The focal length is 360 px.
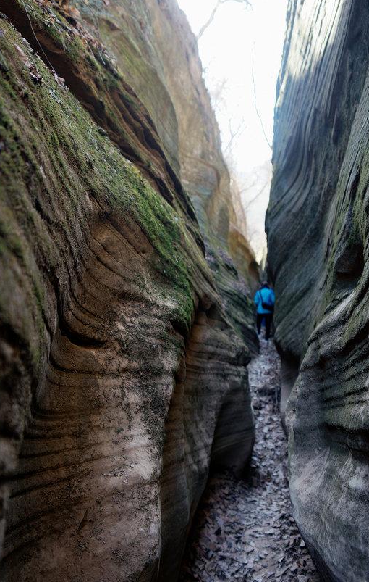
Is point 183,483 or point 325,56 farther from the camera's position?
point 325,56

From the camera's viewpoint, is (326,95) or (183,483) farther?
(326,95)

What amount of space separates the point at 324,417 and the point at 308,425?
0.47 meters

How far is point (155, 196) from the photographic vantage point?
5.34 m

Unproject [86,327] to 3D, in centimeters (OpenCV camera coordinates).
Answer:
(-91, 34, 334)

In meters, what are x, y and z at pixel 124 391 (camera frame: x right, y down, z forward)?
(-0.57, 0.95, 3.40)

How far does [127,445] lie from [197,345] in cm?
222

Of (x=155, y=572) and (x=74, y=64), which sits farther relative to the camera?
(x=74, y=64)

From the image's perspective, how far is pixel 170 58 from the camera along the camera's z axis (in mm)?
16264

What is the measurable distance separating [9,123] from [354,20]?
20.4 feet

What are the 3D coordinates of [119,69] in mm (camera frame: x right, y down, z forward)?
(-1365, -4669, 7417)

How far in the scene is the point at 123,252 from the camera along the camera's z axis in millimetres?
4012

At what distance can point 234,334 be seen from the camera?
6.84 m

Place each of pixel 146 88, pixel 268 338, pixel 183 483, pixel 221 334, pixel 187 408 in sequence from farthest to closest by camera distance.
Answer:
pixel 268 338 → pixel 146 88 → pixel 221 334 → pixel 187 408 → pixel 183 483

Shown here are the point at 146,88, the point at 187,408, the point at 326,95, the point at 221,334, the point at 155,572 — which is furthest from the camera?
the point at 146,88

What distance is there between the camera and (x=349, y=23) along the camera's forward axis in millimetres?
5820

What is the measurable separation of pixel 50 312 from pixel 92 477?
1396 millimetres

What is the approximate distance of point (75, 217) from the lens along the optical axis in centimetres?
318

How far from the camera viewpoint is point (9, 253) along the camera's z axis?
75.1 inches

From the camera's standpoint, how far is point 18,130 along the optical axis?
7.72 feet

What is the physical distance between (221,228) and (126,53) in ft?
26.8

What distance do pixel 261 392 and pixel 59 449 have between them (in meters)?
7.17

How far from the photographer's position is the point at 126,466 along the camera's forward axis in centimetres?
310
